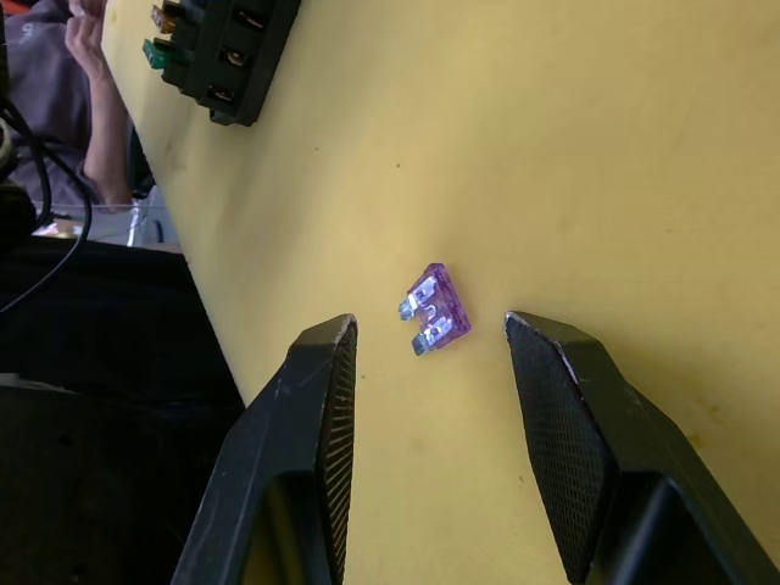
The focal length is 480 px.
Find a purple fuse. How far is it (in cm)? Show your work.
Pixel: (434, 312)
Edge pixels: (418, 282), (446, 345)
Size in pixels = √((446 − 418)² + (345 − 282)²) = 69 px
True size ≈ 1.7 cm
Distance = focal length × true size ÷ size in pixels = 480 × 1.7 ÷ 69 = 11.8 cm
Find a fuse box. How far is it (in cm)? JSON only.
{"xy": [227, 55], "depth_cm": 17.5}
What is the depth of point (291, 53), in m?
0.18
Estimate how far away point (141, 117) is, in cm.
36.3
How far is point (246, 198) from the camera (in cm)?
20.8
